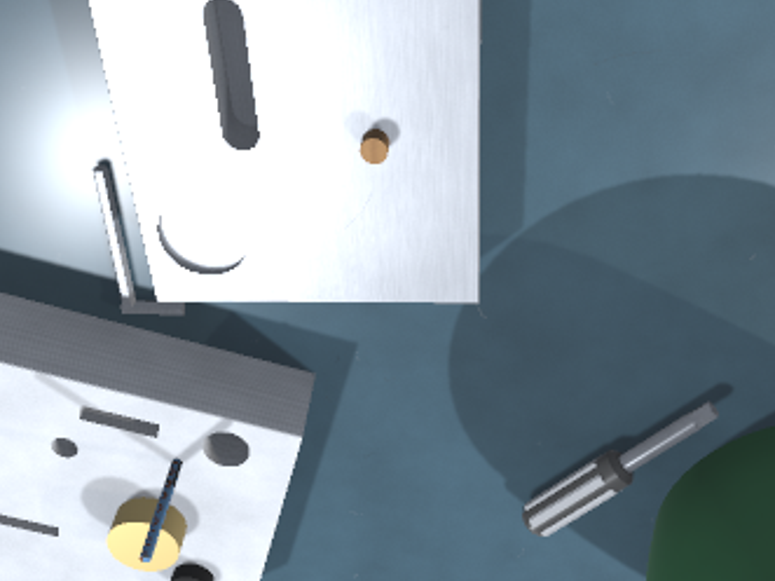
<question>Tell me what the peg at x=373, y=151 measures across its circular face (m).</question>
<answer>0.01</answer>
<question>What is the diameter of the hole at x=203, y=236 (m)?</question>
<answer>0.03</answer>
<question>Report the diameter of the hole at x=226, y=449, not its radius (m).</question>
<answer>0.02</answer>
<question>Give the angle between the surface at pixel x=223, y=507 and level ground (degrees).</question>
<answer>0</answer>
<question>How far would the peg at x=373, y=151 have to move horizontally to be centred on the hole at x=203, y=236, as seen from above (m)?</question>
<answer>0.08</answer>
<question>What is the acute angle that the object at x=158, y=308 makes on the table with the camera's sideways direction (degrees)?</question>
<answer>89</answer>
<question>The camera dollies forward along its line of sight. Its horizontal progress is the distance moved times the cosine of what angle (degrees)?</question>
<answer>56</answer>
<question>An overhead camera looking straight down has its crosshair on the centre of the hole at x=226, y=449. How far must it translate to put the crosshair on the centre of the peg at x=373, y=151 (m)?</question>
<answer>0.16</answer>
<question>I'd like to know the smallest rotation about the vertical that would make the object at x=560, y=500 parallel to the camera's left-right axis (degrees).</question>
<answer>47</answer>
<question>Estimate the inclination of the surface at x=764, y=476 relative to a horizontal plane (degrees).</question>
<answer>80</answer>
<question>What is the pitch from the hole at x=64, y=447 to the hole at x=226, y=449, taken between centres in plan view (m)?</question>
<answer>0.07</answer>
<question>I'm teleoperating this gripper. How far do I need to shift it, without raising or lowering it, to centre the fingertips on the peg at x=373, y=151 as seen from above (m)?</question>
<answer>0.10</answer>
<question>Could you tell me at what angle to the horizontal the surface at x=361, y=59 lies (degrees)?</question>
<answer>0</answer>
